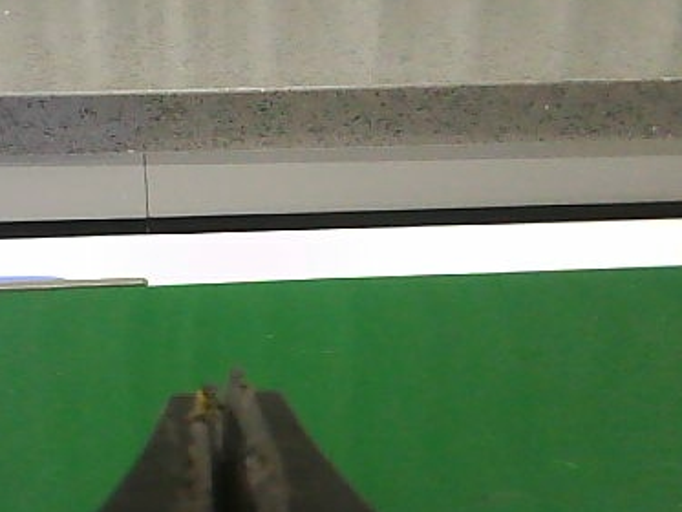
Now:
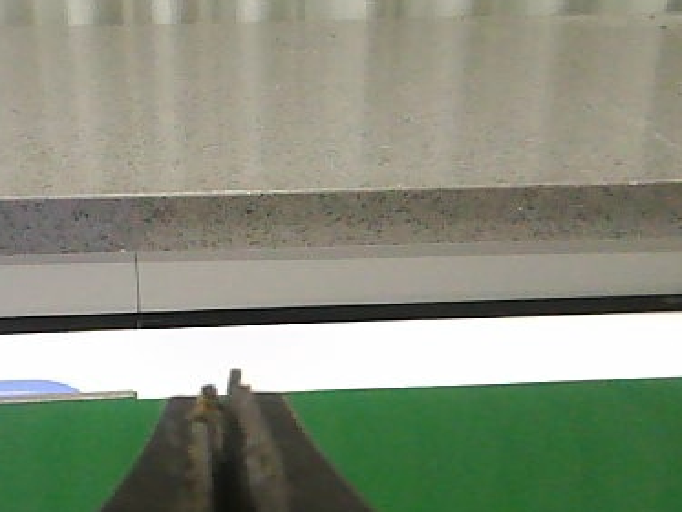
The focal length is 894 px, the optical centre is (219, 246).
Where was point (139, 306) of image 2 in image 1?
[148, 211]
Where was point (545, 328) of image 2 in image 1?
[567, 233]
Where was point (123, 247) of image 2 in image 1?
[131, 147]
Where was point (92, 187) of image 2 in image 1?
[98, 84]
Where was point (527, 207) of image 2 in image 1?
[554, 105]
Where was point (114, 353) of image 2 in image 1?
[121, 257]
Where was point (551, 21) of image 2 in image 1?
out of view
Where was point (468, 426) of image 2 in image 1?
[492, 313]
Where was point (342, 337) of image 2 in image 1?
[357, 242]
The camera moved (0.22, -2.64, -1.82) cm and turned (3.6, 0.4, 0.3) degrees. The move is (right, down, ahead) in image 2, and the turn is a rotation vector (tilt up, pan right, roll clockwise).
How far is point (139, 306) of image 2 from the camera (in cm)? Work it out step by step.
Same point in image 1: (148, 211)
Lens distortion: small
Corrected for the turn = (148, 211) rotated by (-3.6, -0.4, -0.3) degrees = (142, 268)
Shift in y = 268 - 306 = -38 px
Pixels from centre = 268 - 246 = 22 px
Depth = (focal length · move down - pixels from centre · move ahead) / shift = (894 · (-2.64) - 22 · (-1.82)) / (-38) = (-2360.16 - (-40.04)) / (-38) = -2320.12 / (-38) = 61.1 cm
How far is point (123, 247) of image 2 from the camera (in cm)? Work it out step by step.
Same point in image 1: (131, 147)
Lens distortion: small
Corrected for the turn = (131, 147) rotated by (-3.6, -0.4, -0.3) degrees = (125, 204)
Shift in y = 204 - 247 = -43 px
Pixels from centre = 204 - 246 = -42 px
Depth = (focal length · move down - pixels from centre · move ahead) / shift = (894 · (-2.64) - (-42) · (-1.82)) / (-43) = (-2360.16 - 76.44) / (-43) = -2436.6 / (-43) = 56.7 cm
